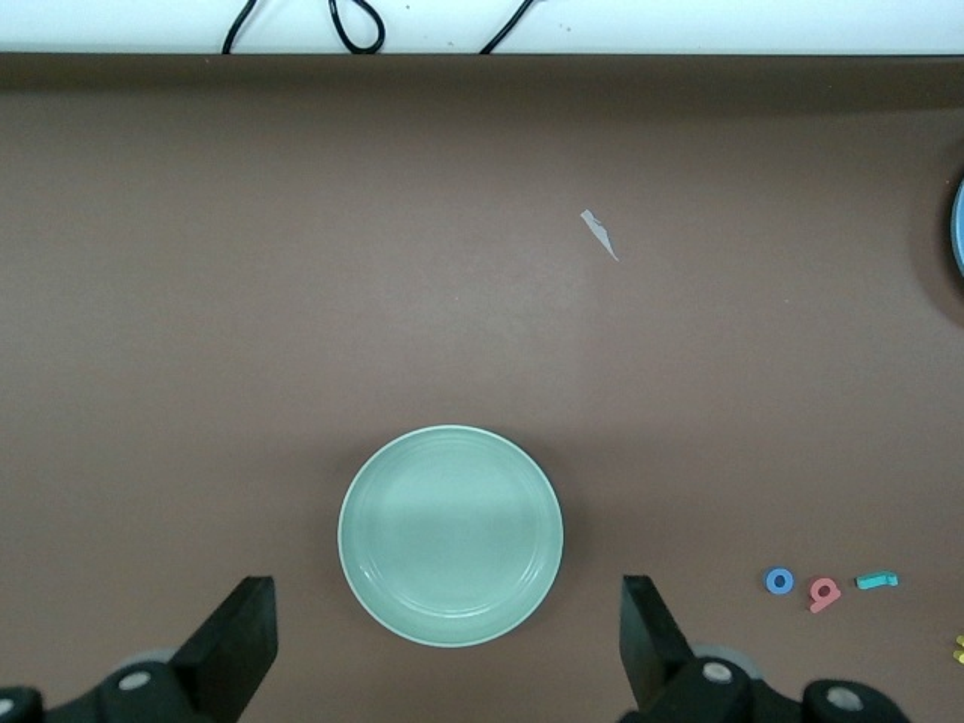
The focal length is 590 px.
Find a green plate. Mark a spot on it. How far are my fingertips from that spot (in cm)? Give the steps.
Where the fingertips would meet: at (449, 588), depth ≈ 16.4 cm
Green plate: at (449, 526), depth ≈ 53.8 cm
Ahead = object depth − fingertip depth = 53.8 − 16.4 = 37.4 cm
Right of the fingertips ≈ -2.4 cm
Down from the fingertips ≈ 8.4 cm
Distance = √(ahead² + right² + down²) = √(37.4² + (-2.4)² + 8.4²) = 38.4 cm
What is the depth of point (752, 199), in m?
0.54
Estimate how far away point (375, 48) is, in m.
0.54
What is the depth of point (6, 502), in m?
0.54
